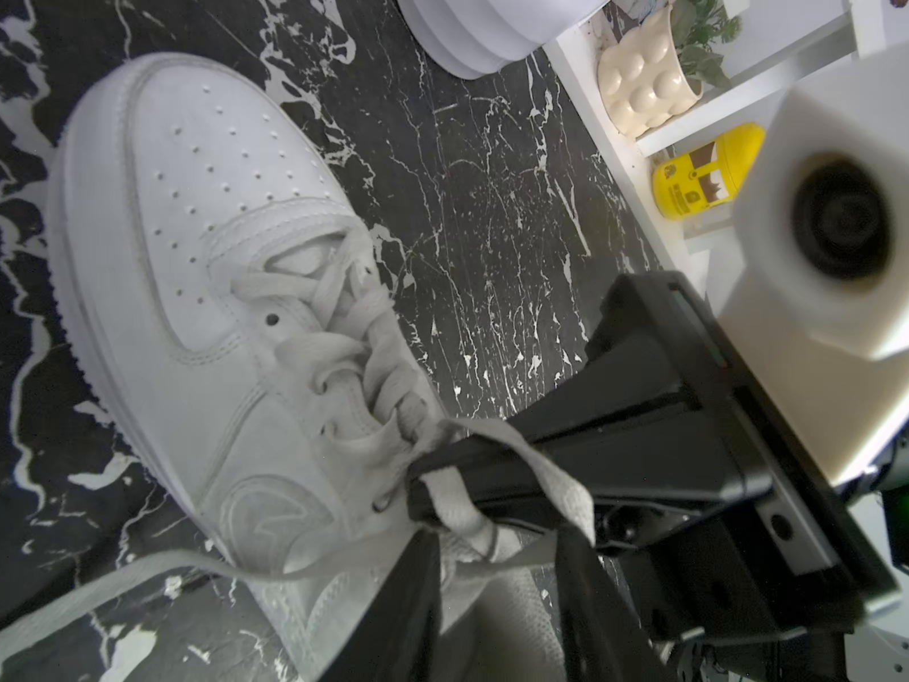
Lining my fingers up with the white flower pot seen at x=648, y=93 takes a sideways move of 155 millimeters to the right.
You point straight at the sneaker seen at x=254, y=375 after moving 78 millimeters to the left and 23 millimeters up.
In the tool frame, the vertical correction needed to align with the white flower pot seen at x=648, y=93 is 118 millimeters up.
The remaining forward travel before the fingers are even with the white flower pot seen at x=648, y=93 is 401 millimeters.
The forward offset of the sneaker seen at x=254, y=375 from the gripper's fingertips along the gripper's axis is 39 millimeters.
